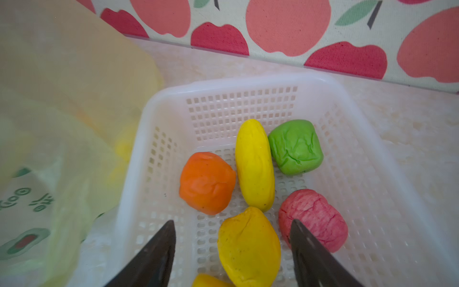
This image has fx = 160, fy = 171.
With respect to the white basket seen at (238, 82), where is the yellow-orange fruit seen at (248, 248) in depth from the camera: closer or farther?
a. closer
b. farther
a.
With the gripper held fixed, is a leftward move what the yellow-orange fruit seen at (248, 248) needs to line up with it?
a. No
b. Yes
b.
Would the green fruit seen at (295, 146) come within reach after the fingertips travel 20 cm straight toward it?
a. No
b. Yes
b.
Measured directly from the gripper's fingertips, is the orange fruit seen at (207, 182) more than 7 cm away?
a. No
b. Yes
b.
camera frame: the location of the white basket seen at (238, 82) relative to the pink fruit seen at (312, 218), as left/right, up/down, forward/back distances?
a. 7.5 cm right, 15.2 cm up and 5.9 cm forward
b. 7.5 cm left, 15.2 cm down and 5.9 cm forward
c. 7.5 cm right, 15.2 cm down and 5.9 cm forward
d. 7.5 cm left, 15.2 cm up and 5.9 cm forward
d.
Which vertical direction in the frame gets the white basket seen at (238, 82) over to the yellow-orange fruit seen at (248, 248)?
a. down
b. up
a.
